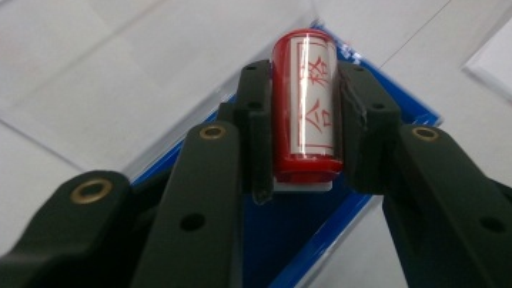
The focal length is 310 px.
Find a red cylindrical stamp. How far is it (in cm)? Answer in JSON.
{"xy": [307, 133], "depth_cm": 9.5}
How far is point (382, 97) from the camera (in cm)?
8.9
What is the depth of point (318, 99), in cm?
9.9
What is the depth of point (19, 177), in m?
0.160
